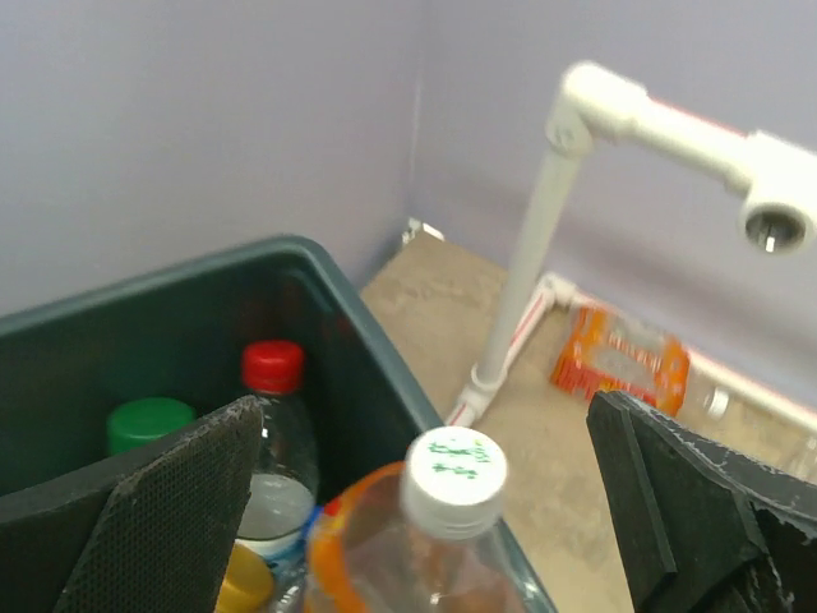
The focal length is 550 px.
Query: Given the bottle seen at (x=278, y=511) and the red cap seen at (x=271, y=356), which one is farther from the end-effector's fingertips?
Result: the bottle
Query: Horizontally in the frame, is the hand to the right or left of the bin seen at (x=26, y=377)?
Result: right
Query: Image-space vertical direction needed to move the bin seen at (x=26, y=377) onto the bottle: up or down?
Result: down
